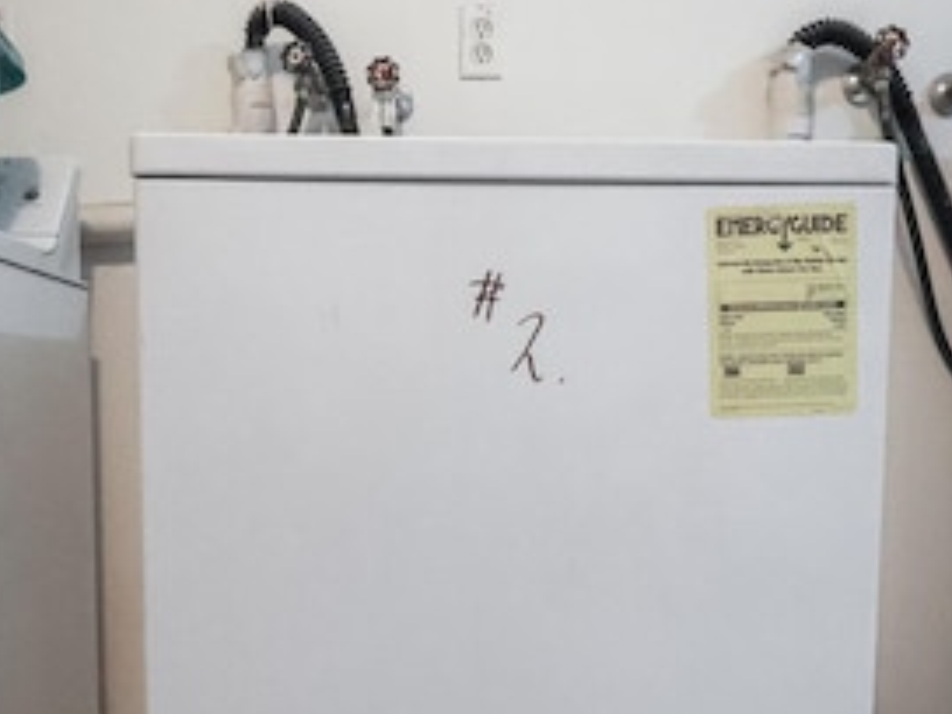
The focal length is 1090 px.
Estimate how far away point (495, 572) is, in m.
0.999
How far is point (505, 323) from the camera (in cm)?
97.7
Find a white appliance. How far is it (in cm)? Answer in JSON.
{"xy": [512, 607], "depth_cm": 100.3}
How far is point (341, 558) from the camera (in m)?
0.992
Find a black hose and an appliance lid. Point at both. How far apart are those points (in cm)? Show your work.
Black hose: at (915, 155), depth ≈ 169.4 cm
Appliance lid: at (516, 162), depth ≈ 95.9 cm
Offset in the image plane ≈ 69.0 cm
Depth offset = 169.4 − 95.9 = 73.5 cm
Distance = √(offset in the image plane² + depth offset²) = √(69.0² + 73.5²) = 100.8 cm
